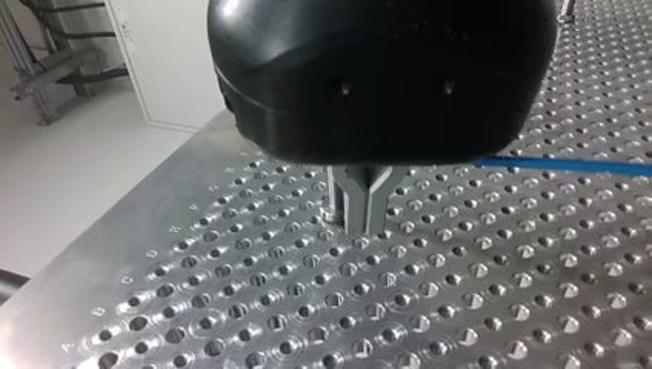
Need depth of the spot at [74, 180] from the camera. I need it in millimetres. 1516
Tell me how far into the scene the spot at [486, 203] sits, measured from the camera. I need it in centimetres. 26.9
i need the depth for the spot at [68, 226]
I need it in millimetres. 1348
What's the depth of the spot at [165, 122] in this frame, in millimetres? 1720
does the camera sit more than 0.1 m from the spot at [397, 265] yes
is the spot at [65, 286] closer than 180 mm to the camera no
